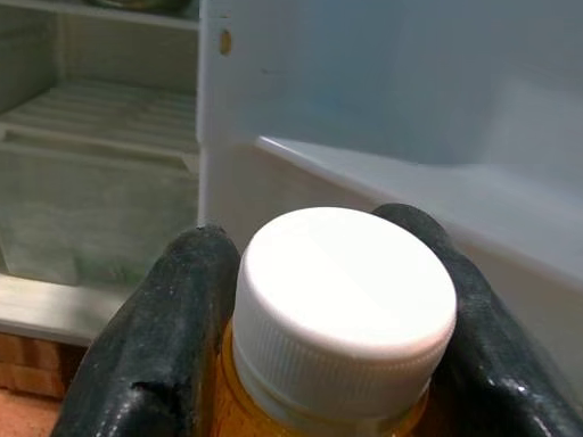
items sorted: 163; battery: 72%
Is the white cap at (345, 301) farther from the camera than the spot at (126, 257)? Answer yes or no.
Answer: No.
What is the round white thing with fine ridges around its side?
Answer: It is the screw cap of a bottle.
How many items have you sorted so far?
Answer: 163 items
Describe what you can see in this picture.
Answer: Two dark gripper fingers hold an orange-coloured bottle with a white cap in front of an open refrigerator.
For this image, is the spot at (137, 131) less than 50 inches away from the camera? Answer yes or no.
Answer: Yes.
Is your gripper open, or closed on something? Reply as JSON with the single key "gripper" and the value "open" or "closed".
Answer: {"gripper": "closed"}
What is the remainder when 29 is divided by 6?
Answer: The remainder is 5.
